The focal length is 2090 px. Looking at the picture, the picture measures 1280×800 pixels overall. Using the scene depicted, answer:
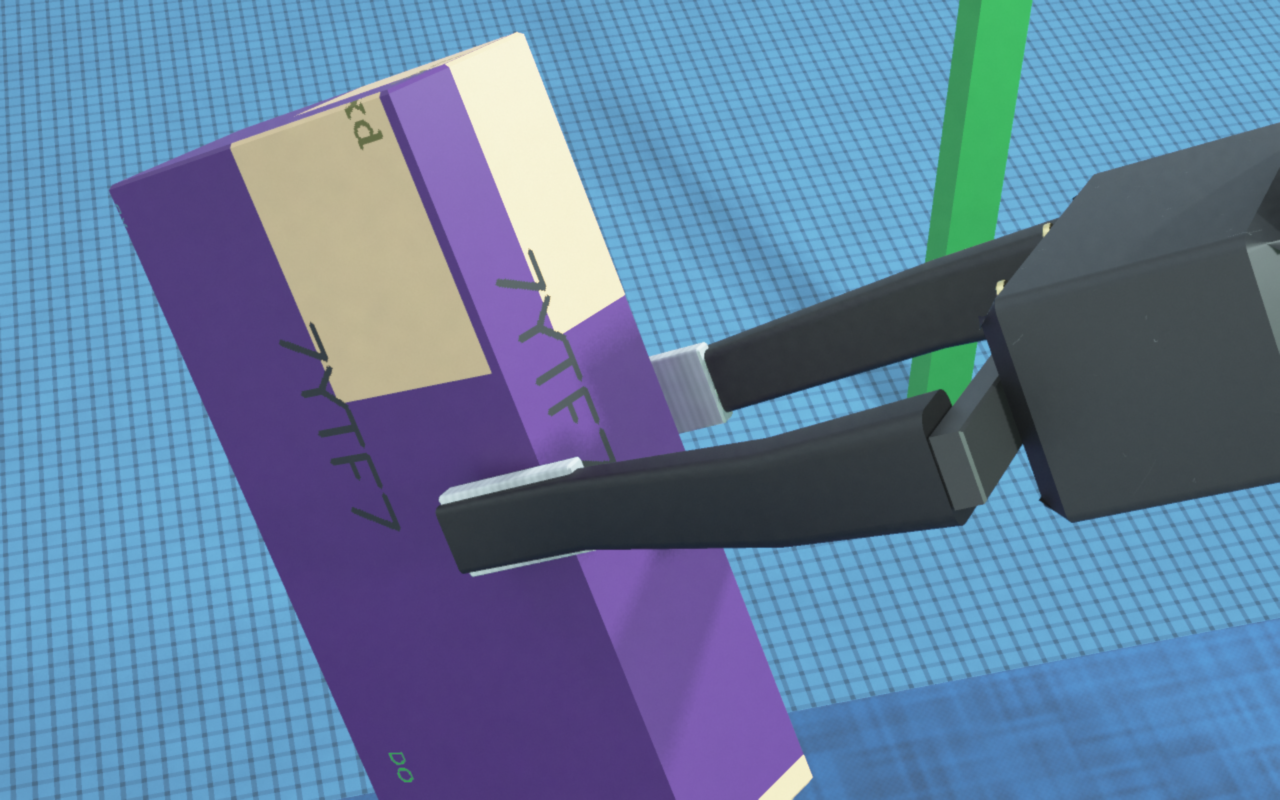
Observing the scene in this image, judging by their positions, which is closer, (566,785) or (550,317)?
(550,317)

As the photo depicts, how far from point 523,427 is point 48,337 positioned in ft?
5.639

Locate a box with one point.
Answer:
(423, 368)

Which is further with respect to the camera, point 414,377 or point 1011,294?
point 414,377

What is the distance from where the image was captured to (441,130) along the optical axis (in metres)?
0.387

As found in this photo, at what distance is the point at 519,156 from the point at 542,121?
0.011 m

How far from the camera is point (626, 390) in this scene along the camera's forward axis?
41.5cm

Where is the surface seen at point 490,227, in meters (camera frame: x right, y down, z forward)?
(-0.028, -0.032, 0.393)

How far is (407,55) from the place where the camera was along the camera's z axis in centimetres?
236.5

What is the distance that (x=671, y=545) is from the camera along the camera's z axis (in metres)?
0.368

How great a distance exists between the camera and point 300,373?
16.73 inches

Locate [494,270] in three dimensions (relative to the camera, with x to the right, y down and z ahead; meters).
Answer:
(-0.027, -0.024, 0.392)

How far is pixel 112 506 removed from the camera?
6.102 ft

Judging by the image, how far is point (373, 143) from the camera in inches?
15.19

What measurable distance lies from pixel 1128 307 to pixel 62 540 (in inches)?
63.73

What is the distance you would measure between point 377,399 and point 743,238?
1.736m

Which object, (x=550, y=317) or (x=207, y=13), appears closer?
(x=550, y=317)

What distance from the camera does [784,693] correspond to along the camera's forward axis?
1714 millimetres
